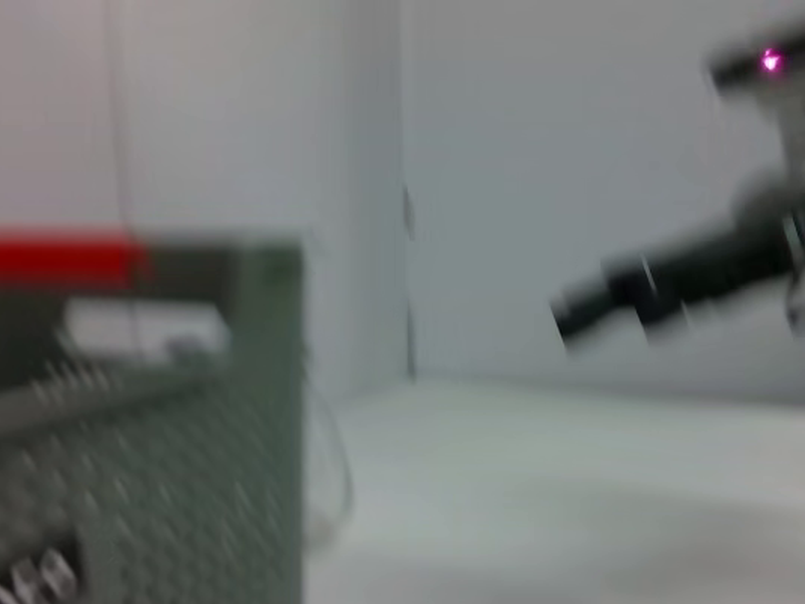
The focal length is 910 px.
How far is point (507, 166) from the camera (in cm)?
91.3
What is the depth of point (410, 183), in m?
0.96
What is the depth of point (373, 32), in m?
0.88
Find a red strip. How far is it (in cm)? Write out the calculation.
Position in the image: (104, 259)
Endpoints: (36, 285), (37, 231)
Apparent span = sqrt((37 - 36)**2 + (285 - 231)**2) = 54 px
Actual span ~ 2.8 cm
Depth = focal length * actual span / apparent span = 910 * 2.8 / 54 = 47.2 cm
